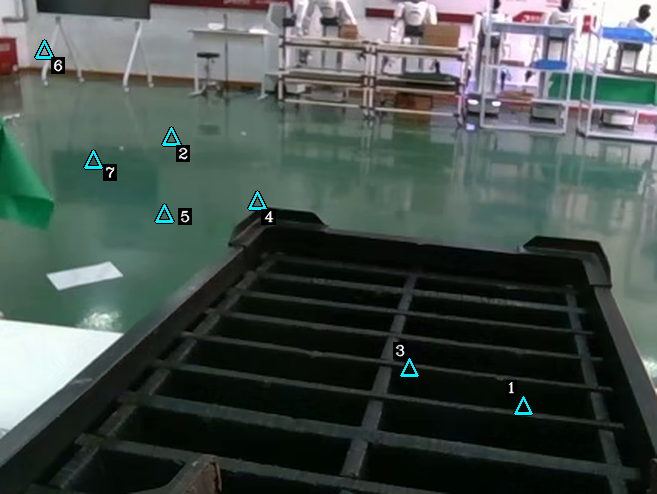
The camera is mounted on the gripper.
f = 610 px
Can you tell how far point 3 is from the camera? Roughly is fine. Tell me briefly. I'd say 0.4 m.
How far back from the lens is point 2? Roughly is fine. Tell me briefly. The depth is 5.7 m.
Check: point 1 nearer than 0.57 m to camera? yes
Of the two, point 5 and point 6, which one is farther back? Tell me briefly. Point 6 sits farther back.
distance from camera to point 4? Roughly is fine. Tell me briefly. Close to 3.9 m.
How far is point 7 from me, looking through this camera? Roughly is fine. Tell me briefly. 4.8 m, roughly.
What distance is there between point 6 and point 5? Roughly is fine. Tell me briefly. About 6.0 m apart.
